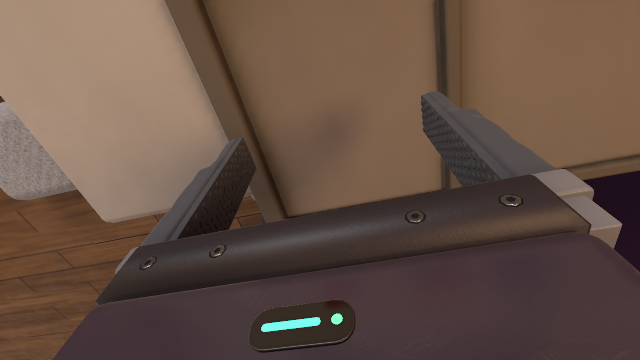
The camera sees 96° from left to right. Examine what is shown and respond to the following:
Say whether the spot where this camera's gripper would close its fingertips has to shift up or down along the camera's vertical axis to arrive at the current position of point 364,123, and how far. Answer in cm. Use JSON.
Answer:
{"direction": "up", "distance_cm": 2.7}

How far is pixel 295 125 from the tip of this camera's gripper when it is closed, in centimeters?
11.6

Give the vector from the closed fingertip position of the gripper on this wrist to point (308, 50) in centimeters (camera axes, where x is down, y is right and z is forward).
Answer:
(-8.5, -1.8, 7.1)

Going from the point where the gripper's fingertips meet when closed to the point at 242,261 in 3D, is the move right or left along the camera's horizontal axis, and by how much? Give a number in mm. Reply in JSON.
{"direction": "left", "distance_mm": 26}

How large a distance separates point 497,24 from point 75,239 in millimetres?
1851

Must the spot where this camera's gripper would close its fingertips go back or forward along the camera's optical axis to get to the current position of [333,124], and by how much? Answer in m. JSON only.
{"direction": "forward", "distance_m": 0.106}

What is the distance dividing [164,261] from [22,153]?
1.413 meters

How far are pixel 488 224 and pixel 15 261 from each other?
2.252 m

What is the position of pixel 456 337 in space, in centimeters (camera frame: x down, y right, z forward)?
(2.3, 2.0, 4.3)

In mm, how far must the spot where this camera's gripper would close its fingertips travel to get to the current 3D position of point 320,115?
108

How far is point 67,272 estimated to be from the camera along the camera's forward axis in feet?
5.147

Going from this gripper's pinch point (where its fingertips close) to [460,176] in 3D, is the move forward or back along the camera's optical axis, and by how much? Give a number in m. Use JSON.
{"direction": "back", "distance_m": 0.057}

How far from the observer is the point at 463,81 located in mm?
263

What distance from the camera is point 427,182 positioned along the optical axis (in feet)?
1.053

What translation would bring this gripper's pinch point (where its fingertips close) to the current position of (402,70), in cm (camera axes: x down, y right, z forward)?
(-6.9, 6.6, 7.7)

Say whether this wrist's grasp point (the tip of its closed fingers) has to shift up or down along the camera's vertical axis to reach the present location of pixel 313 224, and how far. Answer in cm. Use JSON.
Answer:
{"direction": "down", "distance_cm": 4.0}

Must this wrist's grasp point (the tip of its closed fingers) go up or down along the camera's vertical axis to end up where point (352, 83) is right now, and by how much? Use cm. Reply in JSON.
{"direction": "up", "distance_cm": 6.0}

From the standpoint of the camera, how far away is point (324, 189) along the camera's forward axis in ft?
1.087

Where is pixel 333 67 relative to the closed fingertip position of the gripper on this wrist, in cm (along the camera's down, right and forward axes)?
(-7.2, 0.5, 7.8)

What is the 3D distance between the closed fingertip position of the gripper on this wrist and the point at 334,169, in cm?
13.5
